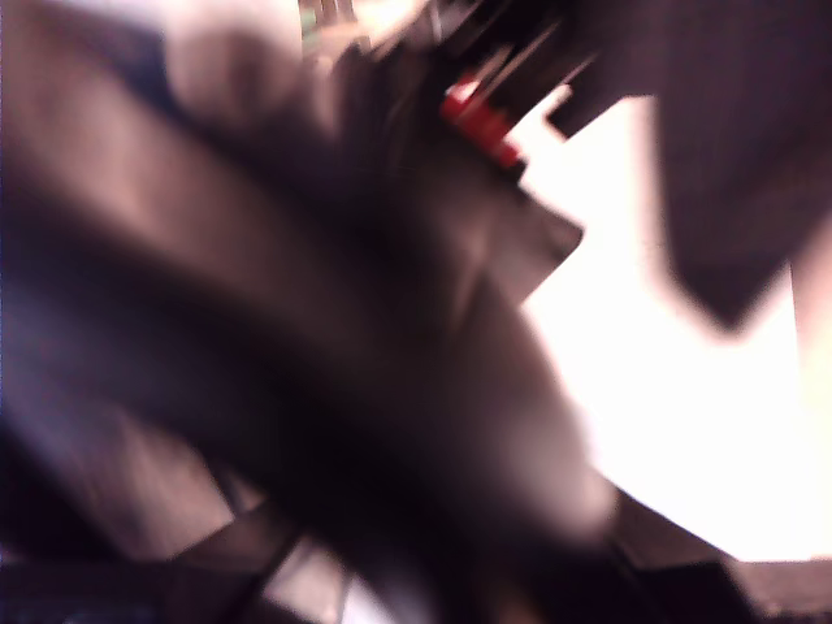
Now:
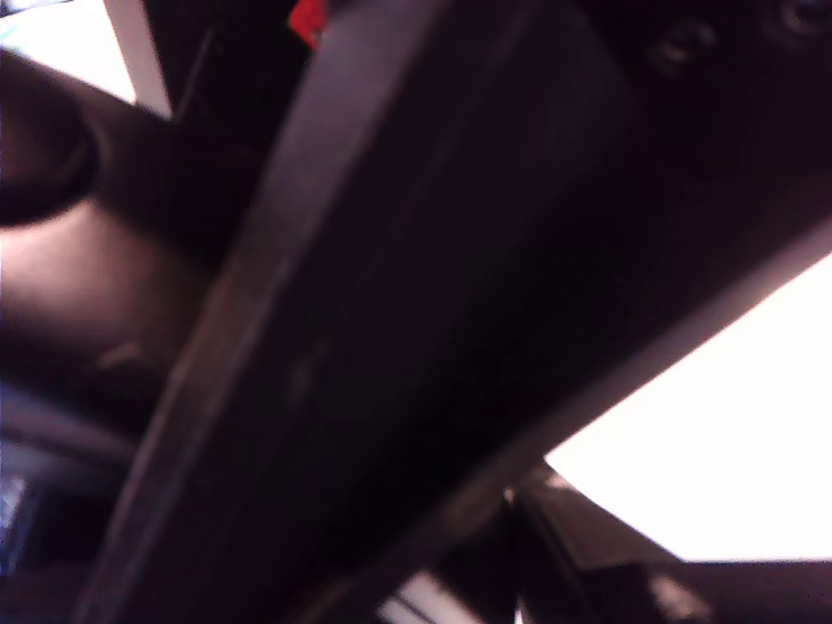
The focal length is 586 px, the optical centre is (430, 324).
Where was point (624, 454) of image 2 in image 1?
[609, 291]
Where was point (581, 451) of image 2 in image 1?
[577, 287]
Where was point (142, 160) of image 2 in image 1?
out of view
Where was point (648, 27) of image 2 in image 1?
out of view
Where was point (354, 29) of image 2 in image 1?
out of view
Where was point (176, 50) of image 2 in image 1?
out of view
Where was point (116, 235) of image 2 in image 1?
out of view
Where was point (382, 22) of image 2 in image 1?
out of view
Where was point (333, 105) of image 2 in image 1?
out of view
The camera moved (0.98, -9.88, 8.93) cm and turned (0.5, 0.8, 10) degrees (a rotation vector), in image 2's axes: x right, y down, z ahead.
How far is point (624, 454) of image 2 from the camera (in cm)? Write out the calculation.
Match in image 1: (609, 291)
Lens distortion: small
Corrected for the turn = (609, 291) rotated by (-0.5, -0.8, -10) degrees = (592, 267)
Shift in y = 267 - 454 = -187 px
Pixels from centre = 267 - 324 = -57 px
Depth = (focal length * move down - pixels from centre * move ahead) / shift = (586 * (-9.88) - (-57) * 8.93) / (-187) = (-5789.68 - (-509.01)) / (-187) = -5280.67 / (-187) = 28.2 cm
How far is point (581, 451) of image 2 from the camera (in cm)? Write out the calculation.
Match in image 1: (577, 287)
Lens distortion: small
Corrected for the turn = (577, 287) rotated by (-0.5, -0.8, -10) degrees = (560, 268)
Shift in y = 268 - 451 = -183 px
Pixels from centre = 268 - 324 = -56 px
Depth = (focal length * move down - pixels from centre * move ahead) / shift = (586 * (-9.88) - (-56) * 8.93) / (-183) = (-5789.68 - (-500.08)) / (-183) = -5289.6 / (-183) = 28.9 cm
